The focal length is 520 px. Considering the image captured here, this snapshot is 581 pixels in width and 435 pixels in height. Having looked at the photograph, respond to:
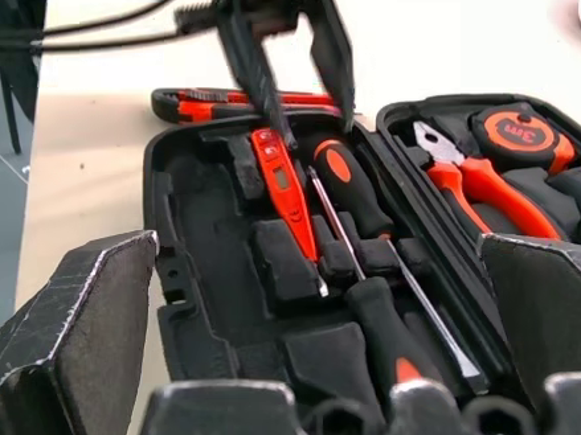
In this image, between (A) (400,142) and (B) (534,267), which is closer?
(B) (534,267)

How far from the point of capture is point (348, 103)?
0.315 m

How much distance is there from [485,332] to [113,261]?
0.201 m

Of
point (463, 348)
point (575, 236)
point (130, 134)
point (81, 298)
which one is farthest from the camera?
point (130, 134)

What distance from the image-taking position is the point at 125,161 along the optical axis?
13.60 inches

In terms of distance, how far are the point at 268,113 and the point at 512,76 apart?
30.0cm

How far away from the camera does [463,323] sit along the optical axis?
0.799ft

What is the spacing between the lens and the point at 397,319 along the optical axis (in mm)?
235

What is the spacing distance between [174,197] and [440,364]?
6.51 inches

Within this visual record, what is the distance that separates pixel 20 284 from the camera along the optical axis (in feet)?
0.872

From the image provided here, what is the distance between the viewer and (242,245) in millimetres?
286

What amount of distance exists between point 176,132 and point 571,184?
0.239 m

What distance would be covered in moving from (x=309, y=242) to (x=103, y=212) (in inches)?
5.03

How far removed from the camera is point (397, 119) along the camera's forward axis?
0.367m

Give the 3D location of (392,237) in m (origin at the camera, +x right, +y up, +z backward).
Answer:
(0.055, -0.010, -0.284)

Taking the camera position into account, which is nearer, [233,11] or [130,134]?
[233,11]

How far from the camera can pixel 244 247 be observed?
0.934ft

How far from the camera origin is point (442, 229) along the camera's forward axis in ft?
0.916

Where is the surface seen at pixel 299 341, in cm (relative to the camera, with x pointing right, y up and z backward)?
(0.4, -5.4, -22.5)

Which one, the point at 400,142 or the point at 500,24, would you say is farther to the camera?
the point at 500,24

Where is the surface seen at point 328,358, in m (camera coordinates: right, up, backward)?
(0.016, -0.059, -0.219)

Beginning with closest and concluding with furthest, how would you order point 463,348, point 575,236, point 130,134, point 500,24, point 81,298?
1. point 81,298
2. point 463,348
3. point 575,236
4. point 130,134
5. point 500,24

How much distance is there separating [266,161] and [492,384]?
0.539 ft
